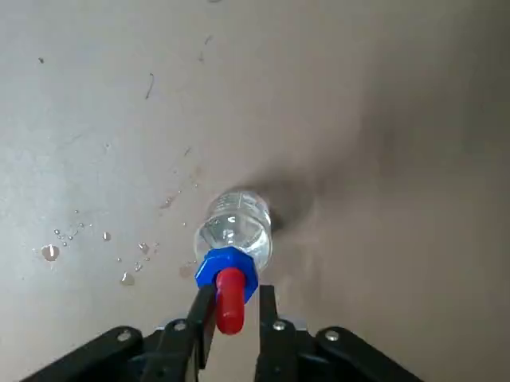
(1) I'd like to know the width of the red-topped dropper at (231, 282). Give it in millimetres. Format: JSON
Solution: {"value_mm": 13}
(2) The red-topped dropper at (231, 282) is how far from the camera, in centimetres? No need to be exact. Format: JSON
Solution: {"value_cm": 16}
